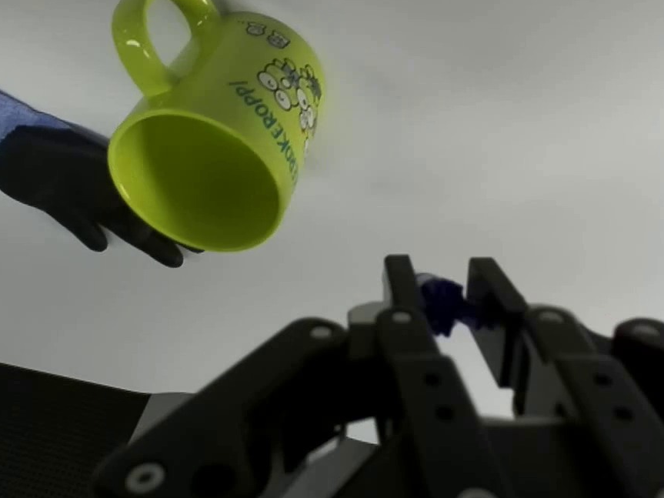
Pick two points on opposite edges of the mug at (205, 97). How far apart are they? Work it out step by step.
Real size ~ 12.3 cm
Edge pixels: (159, 231), (235, 12)
Size in the image = sqrt((235 - 159)**2 + (231 - 12)**2) = 232 px
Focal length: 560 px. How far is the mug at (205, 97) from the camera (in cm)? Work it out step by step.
Distance = focal length * real size / size in the image = 560 * 12.3 / 232 = 29.7 cm
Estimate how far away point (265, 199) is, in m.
0.303
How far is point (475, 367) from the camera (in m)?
0.527
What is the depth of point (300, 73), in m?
0.296
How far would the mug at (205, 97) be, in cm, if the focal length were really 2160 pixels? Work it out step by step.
Distance = focal length * real size / size in the image = 2160 * 12.3 / 232 = 114.5 cm
